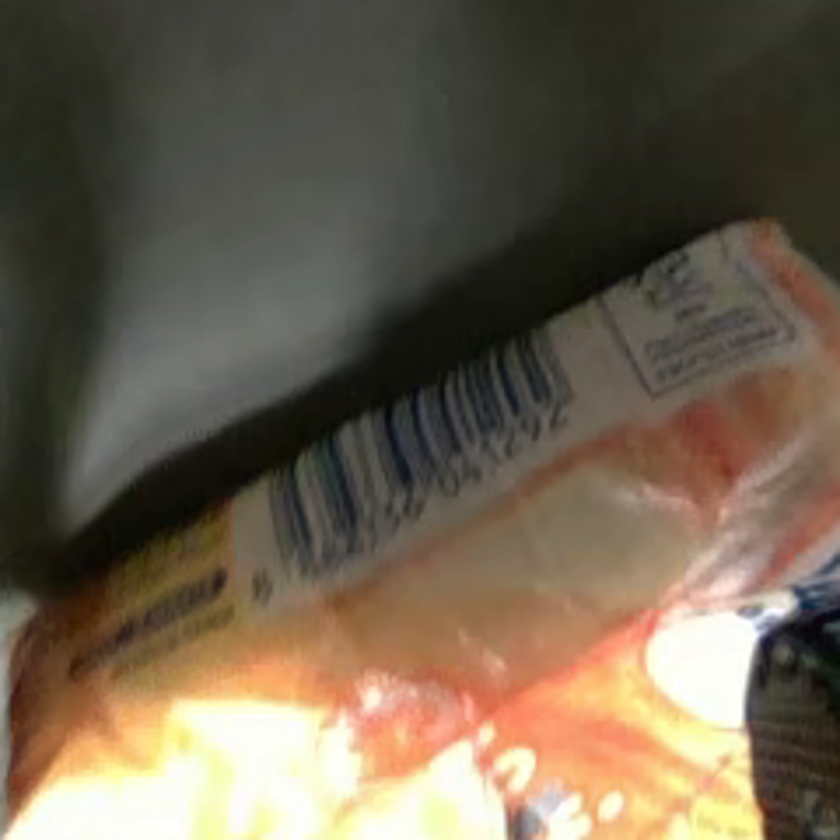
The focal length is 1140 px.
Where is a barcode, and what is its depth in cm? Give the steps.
Location: (435, 442)
Endpoints: (277, 532), (565, 379)
Size in pixels = √((565 - 277)² + (532 - 379)²) = 326 px
Actual size ≈ 2.5 cm
Distance from the camera = focal length · actual size / size in pixels = 1140 · 2.5 / 326 = 8.7 cm
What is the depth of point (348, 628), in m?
0.080
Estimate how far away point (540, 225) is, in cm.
8.8
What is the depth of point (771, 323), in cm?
7.9
